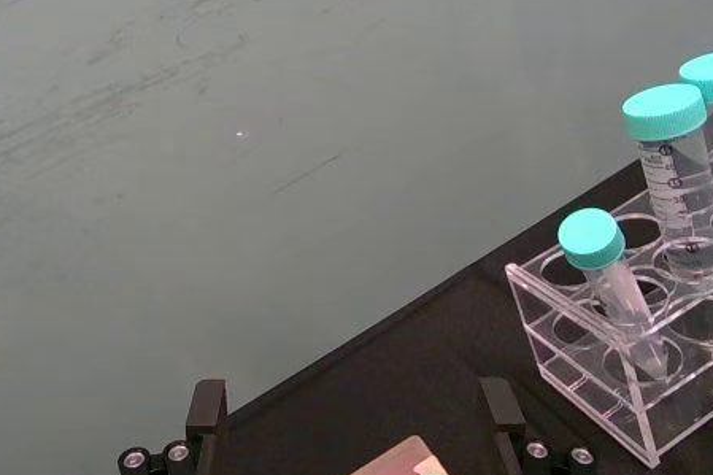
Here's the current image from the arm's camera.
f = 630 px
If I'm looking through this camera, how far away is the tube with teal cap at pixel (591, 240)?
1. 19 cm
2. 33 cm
2.
